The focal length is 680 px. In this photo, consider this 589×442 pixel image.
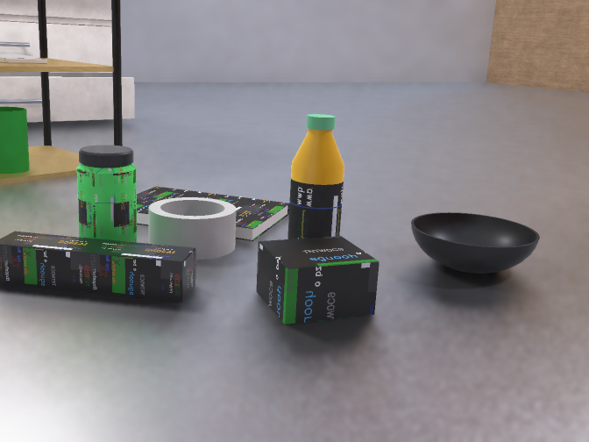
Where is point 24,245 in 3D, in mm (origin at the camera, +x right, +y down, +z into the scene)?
(-263, 24, 660)

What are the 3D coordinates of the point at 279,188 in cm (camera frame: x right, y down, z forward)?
(-2.6, -5.4, 114.4)

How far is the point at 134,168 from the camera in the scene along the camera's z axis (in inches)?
28.12

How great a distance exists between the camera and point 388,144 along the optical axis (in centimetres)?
169.9

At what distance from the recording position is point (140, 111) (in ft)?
6.821

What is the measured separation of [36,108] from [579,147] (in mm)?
1401

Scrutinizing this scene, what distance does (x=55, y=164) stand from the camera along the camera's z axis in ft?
3.941

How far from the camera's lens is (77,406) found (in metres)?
0.462

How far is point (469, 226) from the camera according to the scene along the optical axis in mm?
861

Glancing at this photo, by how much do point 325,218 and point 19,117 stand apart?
632 millimetres

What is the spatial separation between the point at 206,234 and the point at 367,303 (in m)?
0.221

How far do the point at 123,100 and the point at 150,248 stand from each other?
46.85 inches

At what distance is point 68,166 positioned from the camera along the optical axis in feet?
3.913

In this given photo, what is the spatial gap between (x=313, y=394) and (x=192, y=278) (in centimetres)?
22.5

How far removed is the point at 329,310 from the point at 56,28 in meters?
1.424

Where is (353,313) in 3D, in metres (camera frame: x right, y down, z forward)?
(0.055, 0.086, 0.634)

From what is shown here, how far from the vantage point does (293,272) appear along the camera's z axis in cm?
59.8

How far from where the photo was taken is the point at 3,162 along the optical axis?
110.2 centimetres
